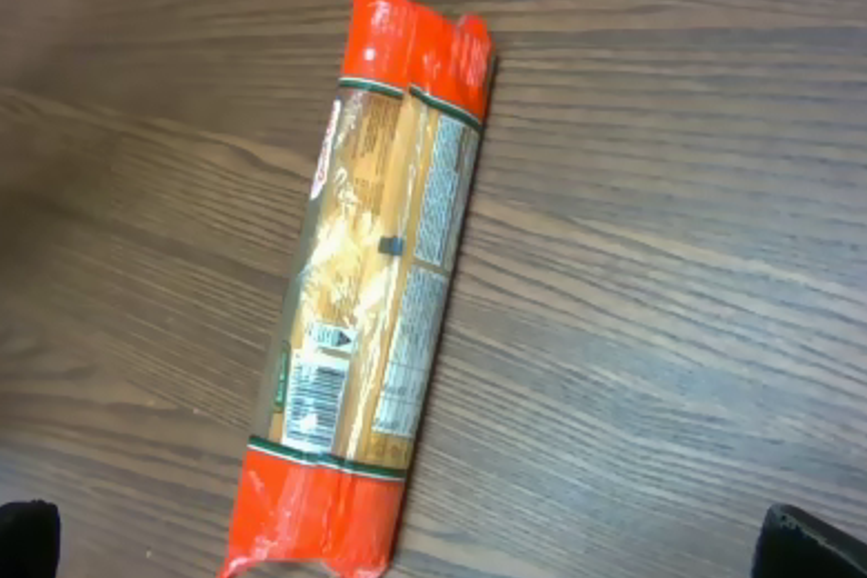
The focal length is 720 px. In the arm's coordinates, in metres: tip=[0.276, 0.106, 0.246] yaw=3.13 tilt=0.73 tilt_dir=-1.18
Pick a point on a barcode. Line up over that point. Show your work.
Barcode: pixel (321, 372)
Where the gripper would land: (591, 479)
Offset right in the picture ~ -0.113 m
Offset up in the picture ~ 0.048 m
Picture right, in the arm's axes = (cos(yaw), sin(yaw)) = (cos(3.13), sin(3.13)) = (-1.000, 0.012)
Picture up, in the arm's axes = (-sin(yaw), cos(yaw)) = (-0.012, -1.000)
Move = offset right * picture right + offset up * picture up = -0.113 * (-1.000, 0.012) + 0.048 * (-0.012, -1.000) = (0.112, -0.049) m
Target = tip + move = (0.276, 0.106) + (0.112, -0.049) = (0.388, 0.057) m
Length of the move = sqrt(0.112**2 + (-0.049)**2) = 0.122 m
Lined up before the move (within 0.02 m)? 0.122 >= 0.02, so no
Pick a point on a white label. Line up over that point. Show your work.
White label: pixel (423, 296)
Where the gripper would land: (591, 479)
Offset right in the picture ~ -0.073 m
Offset up in the picture ~ 0.086 m
Picture right, in the arm's axes = (cos(yaw), sin(yaw)) = (cos(3.13), sin(3.13)) = (-1.000, 0.012)
Picture up, in the arm's axes = (-sin(yaw), cos(yaw)) = (-0.012, -1.000)
Move = offset right * picture right + offset up * picture up = -0.073 * (-1.000, 0.012) + 0.086 * (-0.012, -1.000) = (0.072, -0.087) m
Target = tip + move = (0.276, 0.106) + (0.072, -0.087) = (0.348, 0.019) m
Length of the move = sqrt(0.072**2 + (-0.087)**2) = 0.113 m
Lined up before the move (within 0.02 m)? 0.113 >= 0.02, so no
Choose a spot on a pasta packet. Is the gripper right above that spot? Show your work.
Pasta packet: pixel (365, 303)
Where the gripper would land: (591, 479)
Offset right in the picture ~ -0.095 m
Offset up in the picture ~ 0.081 m
Picture right, in the arm's axes = (cos(yaw), sin(yaw)) = (cos(3.13), sin(3.13)) = (-1.000, 0.012)
Picture up, in the arm's axes = (-sin(yaw), cos(yaw)) = (-0.012, -1.000)
Move = offset right * picture right + offset up * picture up = -0.095 * (-1.000, 0.012) + 0.081 * (-0.012, -1.000) = (0.094, -0.082) m
Target = tip + move = (0.276, 0.106) + (0.094, -0.082) = (0.370, 0.024) m
Length of the move = sqrt(0.094**2 + (-0.082)**2) = 0.125 m
Lined up (within 0.02 m)? 0.125 >= 0.02, so no
